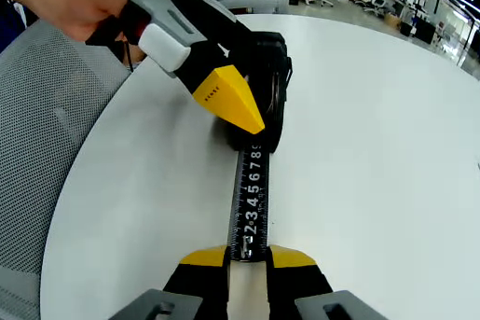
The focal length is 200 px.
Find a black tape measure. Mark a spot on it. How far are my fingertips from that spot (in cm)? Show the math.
Where the fingertips would meet: at (248, 243), depth ~ 12.5 cm
Black tape measure: at (250, 194), depth ~ 12.6 cm
Forward = object depth - fingertip depth = 12.6 - 12.5 = 0.1 cm
Right of the fingertips ~ 0.1 cm
Down from the fingertips ~ -3.5 cm
Straight-line distance = sqrt(forward**2 + right**2 + down**2) = sqrt(0.1**2 + 0.1**2 + (-3.5)**2) = 3.5 cm
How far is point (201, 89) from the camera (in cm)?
10.6
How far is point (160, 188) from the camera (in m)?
0.15
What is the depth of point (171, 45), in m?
0.09
